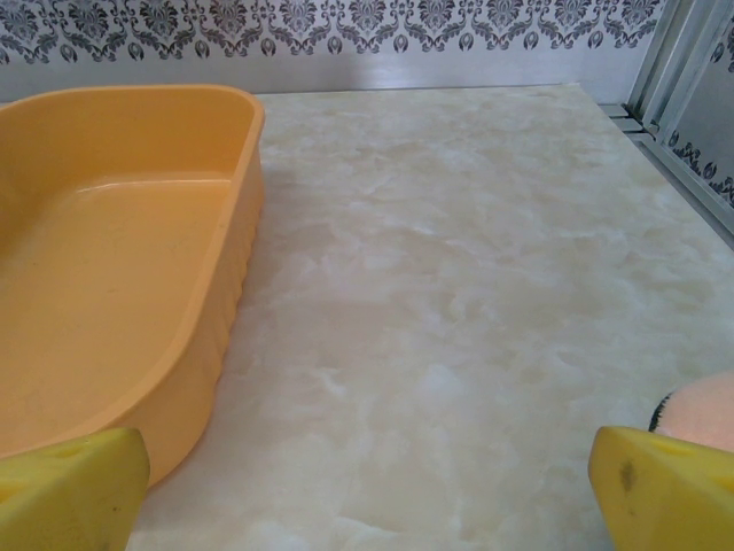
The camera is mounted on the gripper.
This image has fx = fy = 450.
What's the front-to-back distance from the spot at [669, 488] to the orange tub at pixel [115, 299], relative to the camera? Tell me briefly. 16.5 centimeters farther.
Camera distance of the spot at [396, 296]? Tell me briefly. Roughly 24.2 centimeters.
Say the depth of the spot at [720, 225]. Tell me briefly. Estimated at 31.3 centimeters.
Depth difference? the spot at [123, 280] vs. the spot at [40, 525]. Tell me briefly. Looks like 18.2 centimeters.
What is the distance between the camera and the spot at [492, 90]? Tell me briefly. That's 43.2 centimeters.
What's the depth of the spot at [140, 524] in this frame? Tell me briefly. 16.4 centimeters, roughly.
